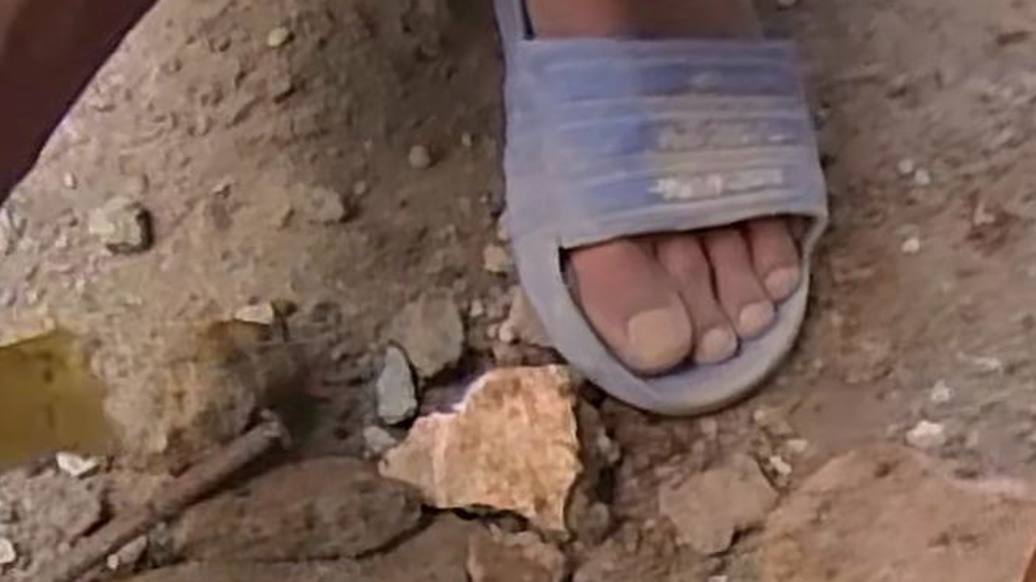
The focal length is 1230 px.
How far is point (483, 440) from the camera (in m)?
0.393
